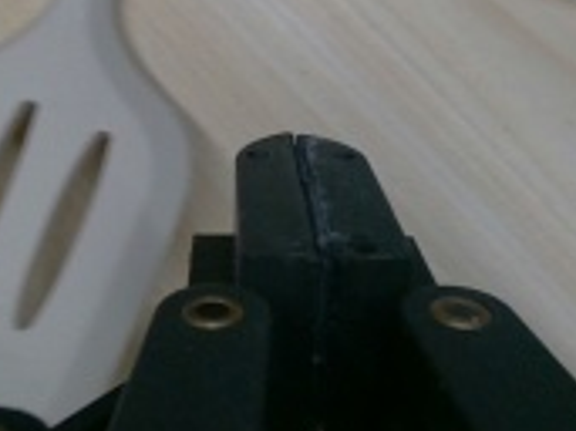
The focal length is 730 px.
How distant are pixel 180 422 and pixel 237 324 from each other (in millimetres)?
14

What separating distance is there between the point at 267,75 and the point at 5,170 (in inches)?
2.77

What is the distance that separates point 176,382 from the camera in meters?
0.06

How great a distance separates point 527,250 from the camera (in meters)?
0.18

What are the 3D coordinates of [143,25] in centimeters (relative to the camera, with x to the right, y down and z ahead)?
(-3.9, -5.1, 19.2)

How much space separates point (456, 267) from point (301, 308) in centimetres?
10.7

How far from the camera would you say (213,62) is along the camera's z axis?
0.19 meters

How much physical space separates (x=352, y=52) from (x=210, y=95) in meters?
0.04

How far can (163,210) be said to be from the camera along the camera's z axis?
16.6cm

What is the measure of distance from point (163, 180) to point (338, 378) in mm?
96

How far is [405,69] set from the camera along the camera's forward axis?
19.1 centimetres

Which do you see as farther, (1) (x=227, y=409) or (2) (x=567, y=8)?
(2) (x=567, y=8)

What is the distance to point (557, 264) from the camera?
0.590 ft

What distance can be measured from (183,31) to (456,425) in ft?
0.49

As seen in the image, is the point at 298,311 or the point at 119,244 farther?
the point at 119,244

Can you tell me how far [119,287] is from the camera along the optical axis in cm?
15.8

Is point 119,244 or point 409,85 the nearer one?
point 119,244

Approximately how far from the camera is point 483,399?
6.3 cm

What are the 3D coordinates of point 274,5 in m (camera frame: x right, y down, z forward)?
(-0.004, -0.057, 0.194)

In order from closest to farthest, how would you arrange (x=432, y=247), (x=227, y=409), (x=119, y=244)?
(x=227, y=409), (x=119, y=244), (x=432, y=247)

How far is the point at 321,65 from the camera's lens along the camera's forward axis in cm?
19.0

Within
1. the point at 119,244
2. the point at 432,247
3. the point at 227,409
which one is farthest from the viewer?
the point at 432,247

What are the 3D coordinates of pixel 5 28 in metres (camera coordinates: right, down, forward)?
(-0.077, -0.051, 0.191)
